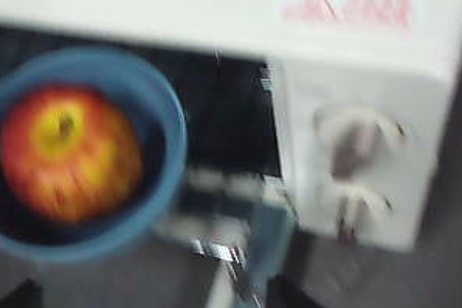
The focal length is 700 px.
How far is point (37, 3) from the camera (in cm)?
31.4
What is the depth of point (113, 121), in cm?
36.1
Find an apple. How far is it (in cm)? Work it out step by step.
Position in the image: (70, 155)
Edges: (44, 87), (93, 218)
Size in the image = sqrt((93 - 44)**2 + (218 - 87)**2) = 140 px
Actual size ~ 7.4 cm
Depth = focal length * actual size / size in the image = 700 * 7.4 / 140 = 37.0 cm
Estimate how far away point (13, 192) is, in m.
0.369
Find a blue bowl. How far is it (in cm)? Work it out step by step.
Position in the image: (126, 78)
Edges: (73, 48), (73, 262)
Size in the image = 262 - 48 = 214 px
Actual size ~ 11.5 cm
Depth = focal length * actual size / size in the image = 700 * 11.5 / 214 = 37.6 cm
